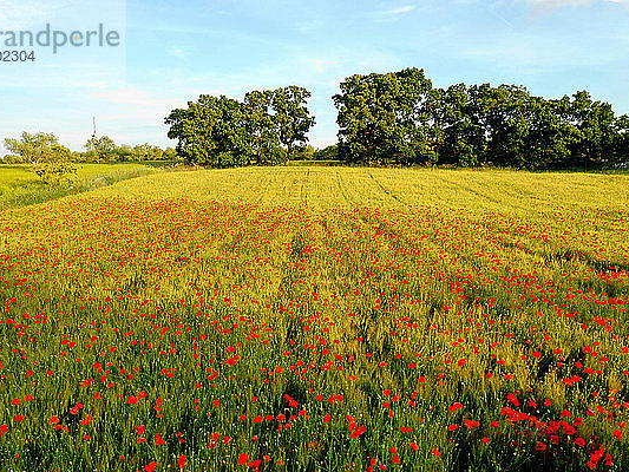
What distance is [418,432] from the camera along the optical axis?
2612 mm

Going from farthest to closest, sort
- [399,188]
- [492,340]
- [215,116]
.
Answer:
[215,116] > [399,188] > [492,340]

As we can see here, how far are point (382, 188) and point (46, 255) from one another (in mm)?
20711

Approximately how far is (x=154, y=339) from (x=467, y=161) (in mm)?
56823

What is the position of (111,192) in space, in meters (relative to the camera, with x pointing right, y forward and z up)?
(-12.27, 21.25, 2.60)

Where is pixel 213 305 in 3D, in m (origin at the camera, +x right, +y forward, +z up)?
(-1.47, 5.15, -1.00)

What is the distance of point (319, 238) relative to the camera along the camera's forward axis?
32.8 feet

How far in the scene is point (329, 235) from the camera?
10373 millimetres

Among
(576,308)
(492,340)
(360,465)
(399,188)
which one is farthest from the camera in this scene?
(399,188)

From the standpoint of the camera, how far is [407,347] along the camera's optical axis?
399 cm

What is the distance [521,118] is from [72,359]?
61778mm

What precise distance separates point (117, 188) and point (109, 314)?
75.7 feet

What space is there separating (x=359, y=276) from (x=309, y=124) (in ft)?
203

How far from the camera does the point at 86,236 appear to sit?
9789 millimetres

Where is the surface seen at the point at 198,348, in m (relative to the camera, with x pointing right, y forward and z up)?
(-1.23, 3.76, -1.19)

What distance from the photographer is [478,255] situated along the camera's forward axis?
8.02m

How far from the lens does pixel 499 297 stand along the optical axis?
550 centimetres

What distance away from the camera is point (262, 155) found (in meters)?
60.9

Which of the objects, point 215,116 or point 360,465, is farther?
point 215,116

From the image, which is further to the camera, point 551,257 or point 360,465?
point 551,257

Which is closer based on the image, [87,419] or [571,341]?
[87,419]

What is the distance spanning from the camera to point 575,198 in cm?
1862

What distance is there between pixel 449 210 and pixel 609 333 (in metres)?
11.2
